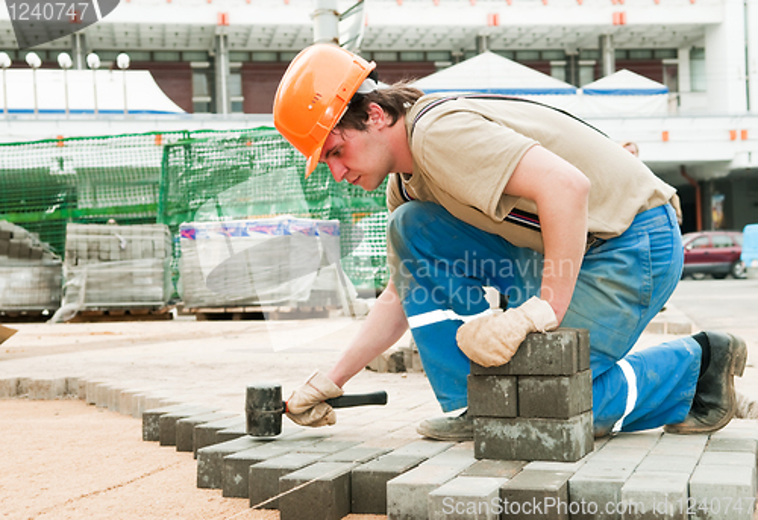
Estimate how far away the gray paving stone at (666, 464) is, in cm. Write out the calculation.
Opposite edges: (642, 462), (696, 464)
Real size: about 14.6 cm
Size in the image = sqrt((696 - 642)^2 + (464 - 462)^2) = 54 px
Focal length: about 750 px
Depth = focal length * real size / size in the image = 750 * 14.6 / 54 = 202.8 cm
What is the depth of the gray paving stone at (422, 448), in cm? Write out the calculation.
Opposite edges: (388, 454), (455, 443)
Real size: about 21.7 cm
Size in the image = sqrt((455 - 388)^2 + (454 - 443)^2) = 68 px
Depth = focal length * real size / size in the image = 750 * 21.7 / 68 = 239.3 cm
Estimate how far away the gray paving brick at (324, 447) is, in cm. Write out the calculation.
Opposite edges: (298, 450), (360, 443)
Real size: about 21.0 cm
Size in the image = sqrt((360 - 298)^2 + (450 - 443)^2) = 62 px
Depth = focal length * real size / size in the image = 750 * 21.0 / 62 = 254.0 cm
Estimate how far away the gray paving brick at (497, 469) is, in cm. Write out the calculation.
Opposite edges: (460, 474), (527, 462)
Real size: about 18.6 cm
Size in the image = sqrt((527 - 460)^2 + (474 - 462)^2) = 68 px
Depth = focal length * real size / size in the image = 750 * 18.6 / 68 = 205.1 cm
